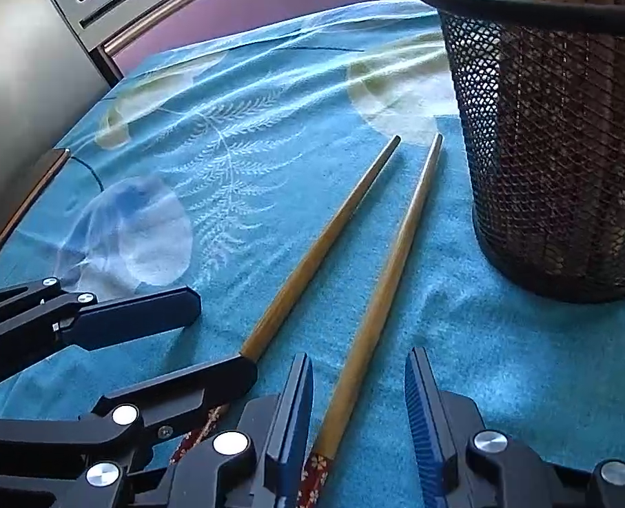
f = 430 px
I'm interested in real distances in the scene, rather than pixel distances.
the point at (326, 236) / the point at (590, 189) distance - 10.6 centimetres.
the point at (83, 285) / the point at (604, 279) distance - 25.7 centimetres.
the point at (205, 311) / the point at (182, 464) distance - 10.9 centimetres.
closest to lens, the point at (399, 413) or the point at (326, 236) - The point at (399, 413).
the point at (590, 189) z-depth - 8.7 centimetres.
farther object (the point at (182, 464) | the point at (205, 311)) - The point at (205, 311).
